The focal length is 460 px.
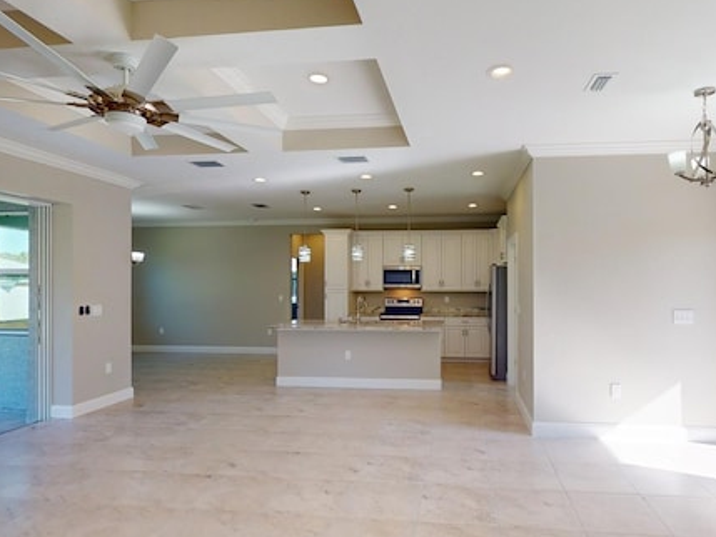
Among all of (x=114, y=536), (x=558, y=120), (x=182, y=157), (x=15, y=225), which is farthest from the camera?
(x=15, y=225)

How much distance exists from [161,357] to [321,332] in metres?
4.48

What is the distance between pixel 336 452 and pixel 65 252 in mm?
3669

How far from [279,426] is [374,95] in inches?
129

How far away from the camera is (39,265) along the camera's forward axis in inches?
207

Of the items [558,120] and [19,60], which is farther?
[558,120]

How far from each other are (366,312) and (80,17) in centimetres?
712

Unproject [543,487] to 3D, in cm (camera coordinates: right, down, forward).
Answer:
(130, 154, 304)

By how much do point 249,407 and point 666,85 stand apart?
503cm

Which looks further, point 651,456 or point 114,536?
point 651,456

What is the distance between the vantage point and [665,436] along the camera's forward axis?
12.6ft

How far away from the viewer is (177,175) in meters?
5.82

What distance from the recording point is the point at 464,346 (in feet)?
27.1

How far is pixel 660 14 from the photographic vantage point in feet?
6.72

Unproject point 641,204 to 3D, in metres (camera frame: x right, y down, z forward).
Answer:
(2.61, -0.59, 3.95)

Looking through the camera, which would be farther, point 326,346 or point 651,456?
point 326,346

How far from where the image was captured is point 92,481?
3481mm

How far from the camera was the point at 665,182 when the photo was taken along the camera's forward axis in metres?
3.91

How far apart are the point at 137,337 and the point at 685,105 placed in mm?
10425

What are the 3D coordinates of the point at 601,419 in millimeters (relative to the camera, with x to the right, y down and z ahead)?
(2264, 1403, 3977)

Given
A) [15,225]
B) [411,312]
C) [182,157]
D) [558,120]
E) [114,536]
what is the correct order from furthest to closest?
[411,312] → [15,225] → [182,157] → [558,120] → [114,536]

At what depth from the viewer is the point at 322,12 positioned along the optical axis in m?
2.32

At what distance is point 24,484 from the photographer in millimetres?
3496
